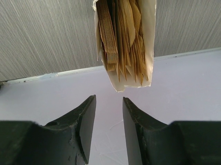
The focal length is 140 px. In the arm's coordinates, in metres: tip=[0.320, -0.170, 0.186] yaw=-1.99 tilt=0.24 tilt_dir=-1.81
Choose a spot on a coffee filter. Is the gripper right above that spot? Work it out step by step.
Coffee filter: pixel (119, 38)
Going straight down, the gripper lands at: (89, 28)
Error right in the picture ≈ 0.024 m
Error up in the picture ≈ 0.045 m (measured in the arm's xy plane; from this camera angle, the point appears below the landing spot)
Picture right, in the arm's axes = (cos(yaw), sin(yaw)) = (cos(-1.99), sin(-1.99)) = (-0.407, -0.913)
Picture up, in the arm's axes = (-sin(yaw), cos(yaw)) = (0.913, -0.407)
Move = error right × picture right + error up × picture up = 0.024 × (-0.407, -0.913) + 0.045 × (0.913, -0.407) = (0.031, -0.040) m
New position = tip + move = (0.320, -0.170) + (0.031, -0.040) = (0.351, -0.210) m
Length of the move = √(0.031² + (-0.040)²) = 0.051 m
Lined up (within 0.02 m)? 0.051 ≥ 0.02, so no
